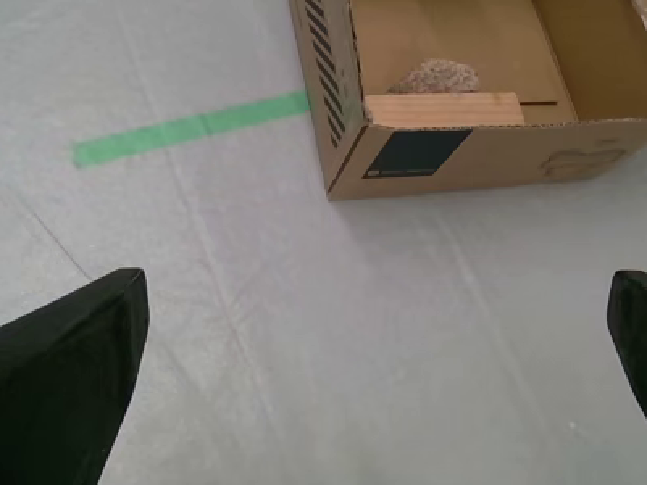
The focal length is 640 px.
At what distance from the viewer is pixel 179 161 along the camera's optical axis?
1.166 ft

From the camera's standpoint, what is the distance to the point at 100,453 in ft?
0.299

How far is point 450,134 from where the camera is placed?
0.305 metres

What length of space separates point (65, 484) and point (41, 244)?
267mm

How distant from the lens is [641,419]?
0.364 metres

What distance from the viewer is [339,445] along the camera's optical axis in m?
0.324

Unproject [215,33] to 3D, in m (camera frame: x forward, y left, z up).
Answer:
(0.391, 0.068, 0.133)

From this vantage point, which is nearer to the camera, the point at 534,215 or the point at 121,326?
the point at 121,326

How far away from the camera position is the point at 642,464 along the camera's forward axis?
356 millimetres

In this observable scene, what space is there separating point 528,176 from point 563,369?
0.115m

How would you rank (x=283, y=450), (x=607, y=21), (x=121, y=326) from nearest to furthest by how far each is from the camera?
1. (x=121, y=326)
2. (x=283, y=450)
3. (x=607, y=21)

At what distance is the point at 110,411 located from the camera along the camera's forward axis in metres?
0.093

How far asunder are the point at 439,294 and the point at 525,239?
71mm

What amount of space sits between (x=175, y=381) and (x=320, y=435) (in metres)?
0.077

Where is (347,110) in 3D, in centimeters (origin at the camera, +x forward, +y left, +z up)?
(31.1, -1.2, 6.6)

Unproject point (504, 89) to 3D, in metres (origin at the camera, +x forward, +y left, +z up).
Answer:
(0.431, -0.125, 0.106)

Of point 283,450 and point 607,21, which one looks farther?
point 607,21

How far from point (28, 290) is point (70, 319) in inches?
10.11

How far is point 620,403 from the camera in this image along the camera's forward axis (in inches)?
14.42

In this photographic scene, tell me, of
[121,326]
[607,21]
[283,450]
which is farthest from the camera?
[607,21]

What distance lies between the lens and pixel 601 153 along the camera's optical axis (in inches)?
14.67

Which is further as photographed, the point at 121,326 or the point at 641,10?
the point at 641,10

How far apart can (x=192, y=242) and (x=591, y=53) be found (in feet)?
0.951
